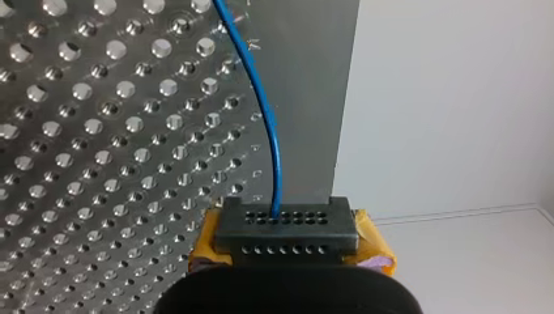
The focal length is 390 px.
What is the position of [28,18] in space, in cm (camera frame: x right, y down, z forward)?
(-10.5, -6.3, 16.5)

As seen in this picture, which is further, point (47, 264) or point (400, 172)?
point (400, 172)

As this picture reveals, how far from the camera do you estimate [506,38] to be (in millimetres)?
926

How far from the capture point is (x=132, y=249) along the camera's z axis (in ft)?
0.855

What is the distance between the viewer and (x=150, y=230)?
25.2 centimetres

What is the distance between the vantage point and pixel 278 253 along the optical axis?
4.34 inches

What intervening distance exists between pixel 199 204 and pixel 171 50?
9.9 cm

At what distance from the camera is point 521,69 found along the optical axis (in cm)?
99.1

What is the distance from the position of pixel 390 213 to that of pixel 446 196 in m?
0.185

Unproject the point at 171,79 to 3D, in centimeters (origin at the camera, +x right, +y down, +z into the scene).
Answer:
(-5.2, -4.3, 19.1)

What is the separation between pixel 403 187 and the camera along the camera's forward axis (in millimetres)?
1194

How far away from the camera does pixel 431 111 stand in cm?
103.0

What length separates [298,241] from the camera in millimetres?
109

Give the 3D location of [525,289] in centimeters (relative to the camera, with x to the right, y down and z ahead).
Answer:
(69.0, 33.9, 110.1)

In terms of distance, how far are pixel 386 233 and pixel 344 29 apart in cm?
115.6

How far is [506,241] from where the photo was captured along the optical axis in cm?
124.3

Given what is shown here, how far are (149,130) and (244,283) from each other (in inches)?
5.85

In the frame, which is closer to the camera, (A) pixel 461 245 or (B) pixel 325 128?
(B) pixel 325 128

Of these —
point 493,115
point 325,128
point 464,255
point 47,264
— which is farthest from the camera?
point 464,255

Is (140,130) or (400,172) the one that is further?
(400,172)

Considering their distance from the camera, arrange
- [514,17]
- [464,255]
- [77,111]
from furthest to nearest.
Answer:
[464,255] > [514,17] > [77,111]

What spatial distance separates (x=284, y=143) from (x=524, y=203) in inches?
54.98

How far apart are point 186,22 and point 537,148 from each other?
1.300 m
